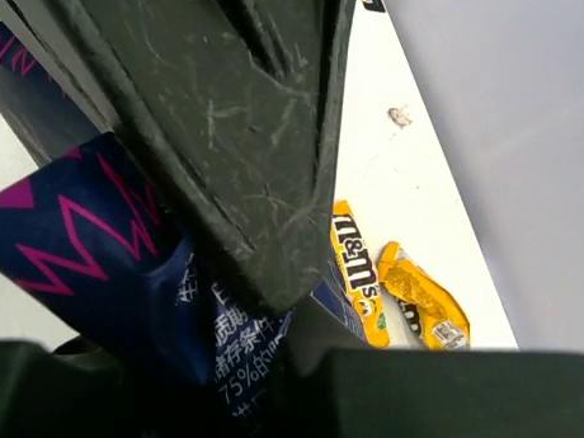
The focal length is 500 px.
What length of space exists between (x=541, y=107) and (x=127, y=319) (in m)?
0.509

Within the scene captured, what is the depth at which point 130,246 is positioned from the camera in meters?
0.070

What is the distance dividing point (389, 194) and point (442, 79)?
0.172 m

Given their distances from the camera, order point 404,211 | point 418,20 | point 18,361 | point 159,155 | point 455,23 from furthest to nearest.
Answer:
1. point 418,20
2. point 455,23
3. point 404,211
4. point 159,155
5. point 18,361

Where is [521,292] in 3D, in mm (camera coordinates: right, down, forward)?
(233, 75, 525)

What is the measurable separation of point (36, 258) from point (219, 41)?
0.039 m

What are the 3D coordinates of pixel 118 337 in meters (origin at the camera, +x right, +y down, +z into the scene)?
(-0.025, 0.017, 0.071)

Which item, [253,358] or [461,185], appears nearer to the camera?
[253,358]

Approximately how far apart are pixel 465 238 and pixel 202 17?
517 mm

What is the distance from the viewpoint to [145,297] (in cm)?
7.0

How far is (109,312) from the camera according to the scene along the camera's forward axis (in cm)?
7.0

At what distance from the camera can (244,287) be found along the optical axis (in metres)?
0.075

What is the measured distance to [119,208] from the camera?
0.234ft

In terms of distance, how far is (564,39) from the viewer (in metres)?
0.465

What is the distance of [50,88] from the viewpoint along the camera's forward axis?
10.2 cm

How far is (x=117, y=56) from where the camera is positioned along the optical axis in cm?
5.8

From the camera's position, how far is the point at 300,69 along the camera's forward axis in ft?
0.243

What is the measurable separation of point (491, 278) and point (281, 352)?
20.55 inches

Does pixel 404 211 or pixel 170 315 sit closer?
pixel 170 315

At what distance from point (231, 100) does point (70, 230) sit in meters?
0.029

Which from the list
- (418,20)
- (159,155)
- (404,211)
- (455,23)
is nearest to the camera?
(159,155)

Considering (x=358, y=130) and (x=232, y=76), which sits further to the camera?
(x=358, y=130)

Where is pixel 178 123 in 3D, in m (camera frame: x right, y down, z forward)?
(-0.015, -0.013, 0.064)
